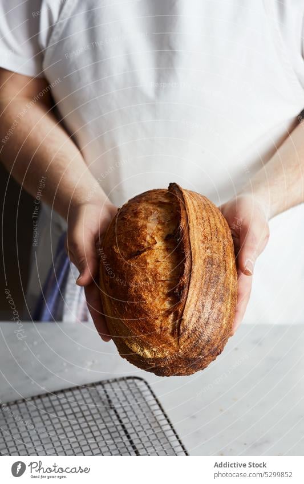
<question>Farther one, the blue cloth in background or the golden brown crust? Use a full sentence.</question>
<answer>Given the blue cloth in background and the golden brown crust, the farther one from the lens is the blue cloth in background.</answer>
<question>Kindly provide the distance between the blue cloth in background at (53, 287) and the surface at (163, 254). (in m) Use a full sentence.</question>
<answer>Between the blue cloth in background at (53, 287) and the surface at (163, 254), the distance is 0.576 m.</answer>
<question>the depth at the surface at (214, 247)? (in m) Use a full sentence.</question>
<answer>Measured from the camera, the surface at (214, 247) is 0.954 m away.</answer>
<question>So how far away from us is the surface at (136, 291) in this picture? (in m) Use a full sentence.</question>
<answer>Seen from the camera, the surface at (136, 291) lies at a depth of 0.923 m.</answer>
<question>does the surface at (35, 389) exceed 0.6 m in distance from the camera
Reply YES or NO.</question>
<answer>YES</answer>
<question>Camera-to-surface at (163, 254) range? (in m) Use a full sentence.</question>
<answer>Looking through the camera, the surface at (163, 254) is about 0.944 m away.</answer>
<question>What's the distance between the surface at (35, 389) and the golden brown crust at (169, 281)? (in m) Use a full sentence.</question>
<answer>The real-world distance between the surface at (35, 389) and the golden brown crust at (169, 281) is approximately 0.369 m.</answer>
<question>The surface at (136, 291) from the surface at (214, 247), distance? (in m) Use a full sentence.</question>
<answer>The distance separating the surface at (136, 291) and the surface at (214, 247) is roughly 0.108 m.</answer>
